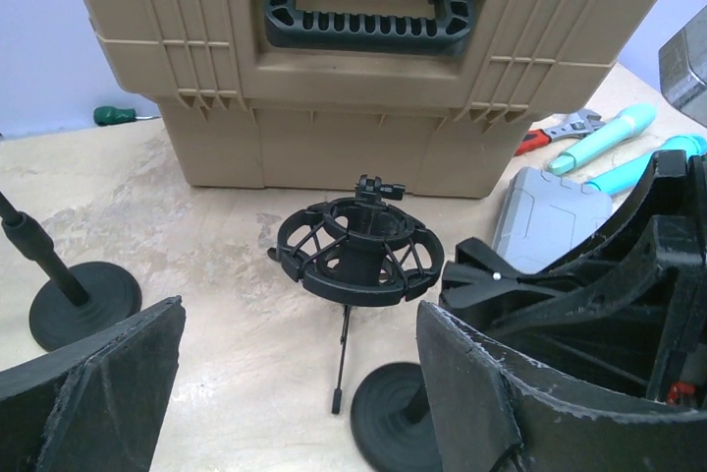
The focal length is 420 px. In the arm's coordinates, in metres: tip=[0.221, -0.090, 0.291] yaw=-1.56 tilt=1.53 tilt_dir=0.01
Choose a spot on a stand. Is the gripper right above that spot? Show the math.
Stand: at (86, 299)
Where the gripper would land: (306, 471)
Gap right in the picture ~ -0.231 m
Gap up in the picture ~ 0.154 m
Picture right, in the arm's axes = (cos(yaw), sin(yaw)) = (cos(-1.56), sin(-1.56)) = (0.011, -1.000)
Picture up, in the arm's axes = (-sin(yaw), cos(yaw)) = (1.000, 0.011)
Move = gap right * picture right + gap up * picture up = -0.231 * (0.011, -1.000) + 0.154 * (1.000, 0.011) = (0.151, 0.233) m
Target = tip + move = (0.221, -0.090) + (0.151, 0.233) = (0.372, 0.143) m
Length of the move = sqrt(0.151**2 + 0.233**2) = 0.278 m
Lined up (within 0.02 m)? 0.278 >= 0.02, so no
